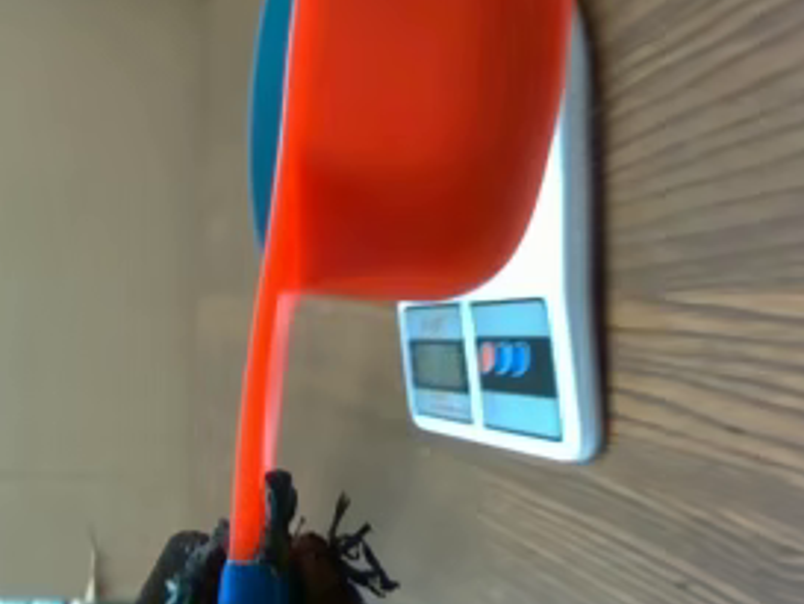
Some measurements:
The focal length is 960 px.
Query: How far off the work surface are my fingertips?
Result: around 18.9 cm
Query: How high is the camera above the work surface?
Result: around 21.6 cm
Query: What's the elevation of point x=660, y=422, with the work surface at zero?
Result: around 0.0 cm
